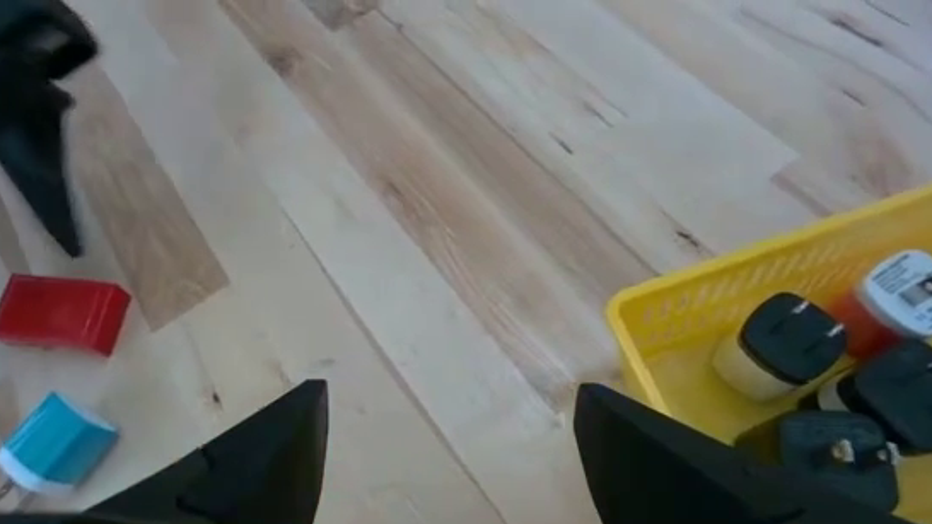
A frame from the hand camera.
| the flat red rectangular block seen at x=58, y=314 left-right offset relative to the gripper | left 17.9 cm |
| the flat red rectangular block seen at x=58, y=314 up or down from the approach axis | down |
